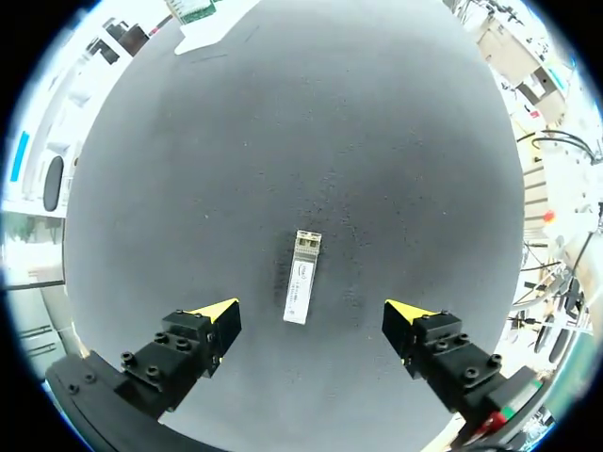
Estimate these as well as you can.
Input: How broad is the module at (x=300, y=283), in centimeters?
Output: 1.3
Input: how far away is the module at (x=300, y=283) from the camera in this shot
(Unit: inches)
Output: 4.3
